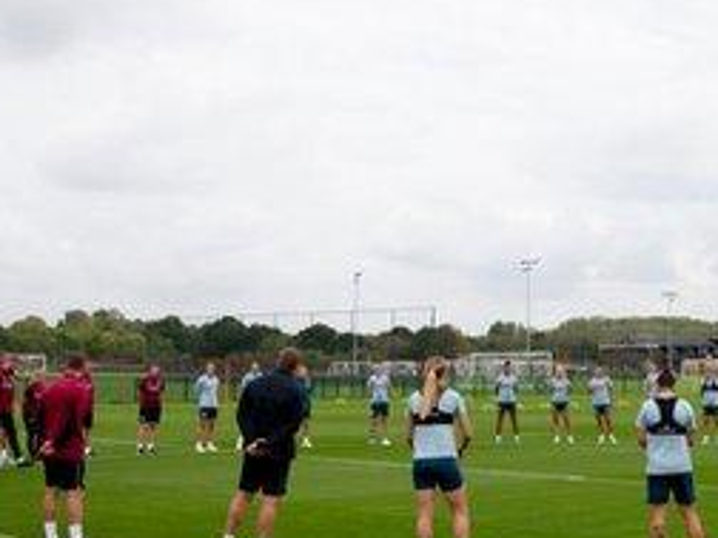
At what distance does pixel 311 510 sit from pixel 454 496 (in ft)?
19.4

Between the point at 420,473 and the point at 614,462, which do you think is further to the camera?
the point at 614,462

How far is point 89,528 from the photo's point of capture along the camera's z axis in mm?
17575

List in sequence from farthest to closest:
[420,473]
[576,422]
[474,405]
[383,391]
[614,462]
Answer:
1. [474,405]
2. [576,422]
3. [383,391]
4. [614,462]
5. [420,473]

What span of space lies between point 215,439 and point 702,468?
1537cm

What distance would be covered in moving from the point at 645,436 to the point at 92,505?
10.00m

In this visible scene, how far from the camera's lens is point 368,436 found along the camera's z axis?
3675cm

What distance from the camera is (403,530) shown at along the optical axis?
1679 centimetres

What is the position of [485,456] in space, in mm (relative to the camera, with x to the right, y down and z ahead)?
(2821, 4172, 28921)

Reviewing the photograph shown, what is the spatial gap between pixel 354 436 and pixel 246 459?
22.7 m

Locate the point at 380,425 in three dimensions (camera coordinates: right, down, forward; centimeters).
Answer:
(64, 429, 3621)

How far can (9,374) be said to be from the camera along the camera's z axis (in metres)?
23.2

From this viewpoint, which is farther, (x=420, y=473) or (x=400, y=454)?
(x=400, y=454)

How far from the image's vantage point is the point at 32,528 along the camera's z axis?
17626 millimetres

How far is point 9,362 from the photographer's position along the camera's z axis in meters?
23.0

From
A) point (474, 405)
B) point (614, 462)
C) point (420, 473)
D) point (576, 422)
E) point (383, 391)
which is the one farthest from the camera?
point (474, 405)

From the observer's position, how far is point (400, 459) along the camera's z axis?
28.4 metres

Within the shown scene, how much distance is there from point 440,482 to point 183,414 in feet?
131

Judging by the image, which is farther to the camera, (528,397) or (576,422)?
(528,397)

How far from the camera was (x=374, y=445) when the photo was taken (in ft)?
109

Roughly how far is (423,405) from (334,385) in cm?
6282

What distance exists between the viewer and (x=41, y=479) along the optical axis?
24.6 meters

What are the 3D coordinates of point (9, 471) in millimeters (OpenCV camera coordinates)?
(-6637, 3893, 26824)
